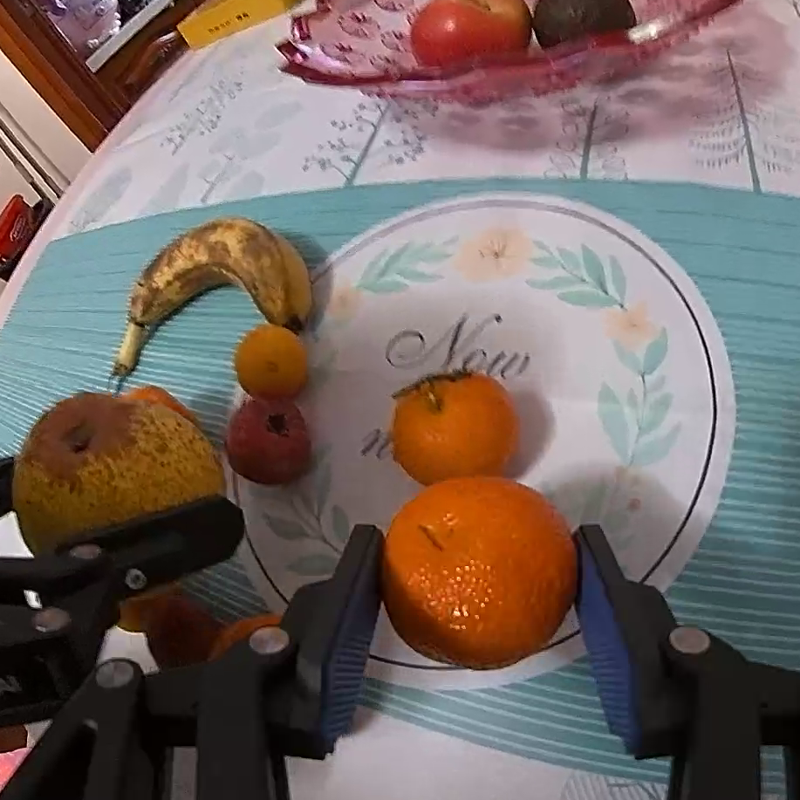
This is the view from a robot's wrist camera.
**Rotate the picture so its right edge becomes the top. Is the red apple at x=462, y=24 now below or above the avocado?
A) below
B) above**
A)

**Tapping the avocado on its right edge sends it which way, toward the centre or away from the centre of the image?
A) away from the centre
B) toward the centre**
B)

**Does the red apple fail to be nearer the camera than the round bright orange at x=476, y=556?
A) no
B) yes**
B)

